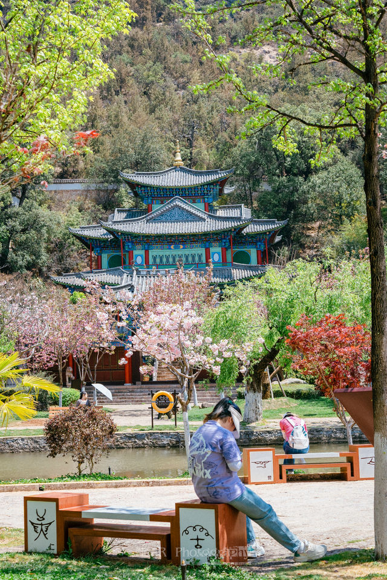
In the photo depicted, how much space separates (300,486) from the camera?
10.5m

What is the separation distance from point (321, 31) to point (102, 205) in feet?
185

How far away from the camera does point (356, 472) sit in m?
11.0

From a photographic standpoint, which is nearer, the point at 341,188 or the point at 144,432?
the point at 144,432

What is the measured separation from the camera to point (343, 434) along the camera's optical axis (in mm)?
19719

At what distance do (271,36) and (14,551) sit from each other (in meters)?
6.28

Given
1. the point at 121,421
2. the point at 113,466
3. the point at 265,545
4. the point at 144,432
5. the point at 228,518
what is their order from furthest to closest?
the point at 121,421 > the point at 144,432 > the point at 113,466 > the point at 265,545 > the point at 228,518

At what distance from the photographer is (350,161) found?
56.6m

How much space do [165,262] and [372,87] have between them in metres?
35.6

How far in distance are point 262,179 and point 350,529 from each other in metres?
54.3

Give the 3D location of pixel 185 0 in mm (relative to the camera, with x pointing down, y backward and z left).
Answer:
(-3161, -6426, 89)

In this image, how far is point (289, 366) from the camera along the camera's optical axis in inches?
802

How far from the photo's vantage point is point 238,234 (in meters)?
42.3

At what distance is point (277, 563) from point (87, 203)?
58.3 metres

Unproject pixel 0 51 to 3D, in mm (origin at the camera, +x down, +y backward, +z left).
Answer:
(-4202, -10359, 3392)

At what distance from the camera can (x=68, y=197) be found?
6281 centimetres

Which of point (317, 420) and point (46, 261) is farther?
point (46, 261)

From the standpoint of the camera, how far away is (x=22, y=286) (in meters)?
41.1

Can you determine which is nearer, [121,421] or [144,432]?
[144,432]

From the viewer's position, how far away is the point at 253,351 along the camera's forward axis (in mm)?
19859

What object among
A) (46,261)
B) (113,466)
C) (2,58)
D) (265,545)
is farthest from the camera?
(46,261)

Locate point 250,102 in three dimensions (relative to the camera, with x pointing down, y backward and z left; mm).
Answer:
(-2075, -6500, -632)

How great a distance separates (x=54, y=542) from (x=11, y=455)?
1508cm
